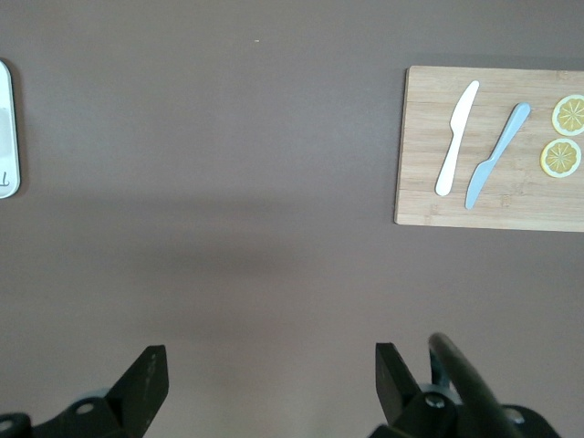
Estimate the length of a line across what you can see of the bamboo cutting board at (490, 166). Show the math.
Physical size ≈ 23.9 cm
Edge pixels: (489, 227), (494, 68)
Size in pixels = √((494 − 489)² + (227 − 68)²) = 159 px
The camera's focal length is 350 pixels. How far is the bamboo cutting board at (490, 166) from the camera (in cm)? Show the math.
Distance from the camera = focal length × physical size / size in pixels = 350 × 23.9 / 159 = 52.6 cm
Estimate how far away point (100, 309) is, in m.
0.603
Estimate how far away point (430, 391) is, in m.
0.114
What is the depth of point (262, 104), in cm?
54.3
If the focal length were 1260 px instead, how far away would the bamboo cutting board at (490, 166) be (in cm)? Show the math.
Distance from the camera = focal length × physical size / size in pixels = 1260 × 23.9 / 159 = 189.4 cm
